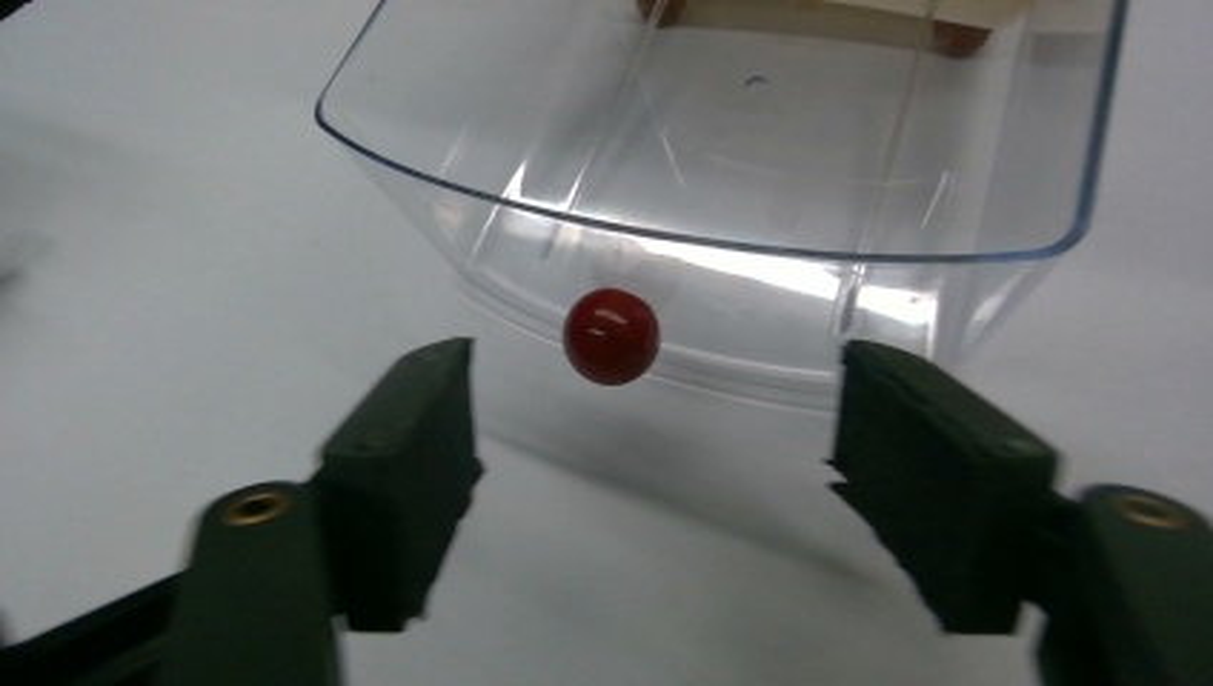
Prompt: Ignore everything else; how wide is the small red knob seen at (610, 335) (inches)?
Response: 0.6 in

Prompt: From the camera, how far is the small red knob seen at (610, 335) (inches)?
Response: 4.2 in

